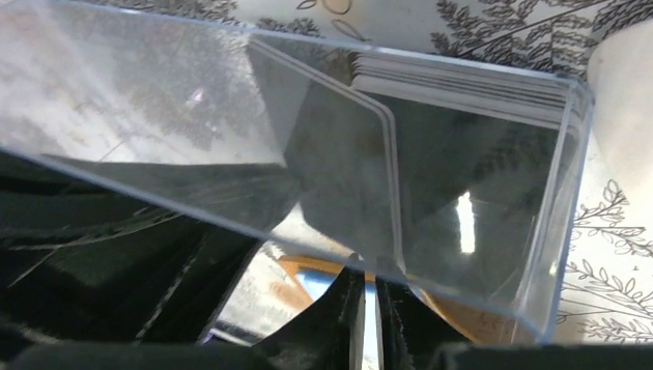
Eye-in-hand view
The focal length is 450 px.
Operator: Tell me how far into the scene point 573,93 sits, measured from the camera. (in inches)
Robot: 3.7
Operator: does point 49,224 sit closer to the lens than point 642,306 does
Robot: Yes.
Operator: Is point 198,331 more in the foreground than point 151,215?
Robot: No.
Operator: what is distance of point 243,95 to the camera
(in inches)
Robot: 5.0
Operator: Let me know the depth of point 378,127. (in inches)
Robot: 4.4
Operator: How far apart are point 151,215 and point 378,127 in real space, point to point? (in inches)
Robot: 2.7
Operator: What's the spatial distance between point 642,306 and point 198,331? (in inches)
Robot: 6.0
